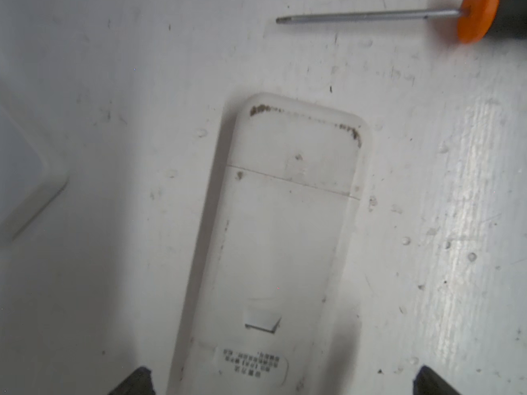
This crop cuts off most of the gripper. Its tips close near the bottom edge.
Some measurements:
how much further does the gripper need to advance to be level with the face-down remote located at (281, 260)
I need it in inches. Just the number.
1.1
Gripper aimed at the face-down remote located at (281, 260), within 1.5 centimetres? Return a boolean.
false
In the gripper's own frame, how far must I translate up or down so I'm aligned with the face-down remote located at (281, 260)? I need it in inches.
1.1 up
